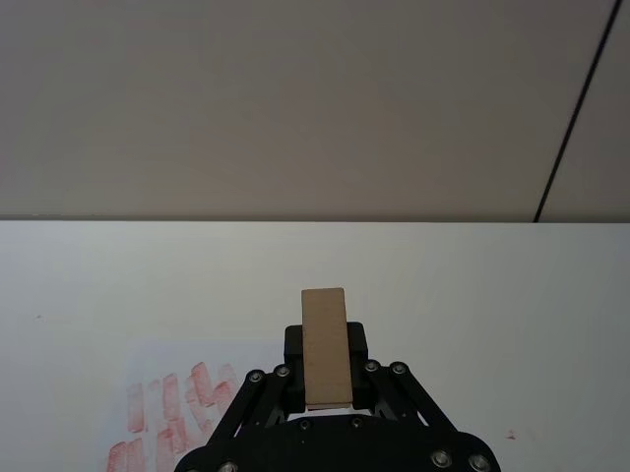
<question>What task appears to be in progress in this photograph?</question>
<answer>A robotic gripper appears to be grasping and handling a rectangular block.</answer>
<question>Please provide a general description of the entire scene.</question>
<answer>A black robotic gripper holds a light brown rectangular block above a white surface. Reddish marks are visible on the surface at the lower left. A plain, greyish-beige backdrop with a dark diagonal line on its right side fills the upper part of the view.</answer>
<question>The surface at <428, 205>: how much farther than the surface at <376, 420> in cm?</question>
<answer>27.3</answer>
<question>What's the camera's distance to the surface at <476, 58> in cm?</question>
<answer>27.3</answer>
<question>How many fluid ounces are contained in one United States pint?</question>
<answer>16 US fluid ounces</answer>
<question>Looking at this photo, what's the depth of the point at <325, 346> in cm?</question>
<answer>15.3</answer>
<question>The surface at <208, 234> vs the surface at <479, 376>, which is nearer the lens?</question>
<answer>surface at <479, 376></answer>
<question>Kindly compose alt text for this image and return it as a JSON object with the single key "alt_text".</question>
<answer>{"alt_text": "A black gripper holding a brown rectangular block over a white surface with red smudges."}</answer>
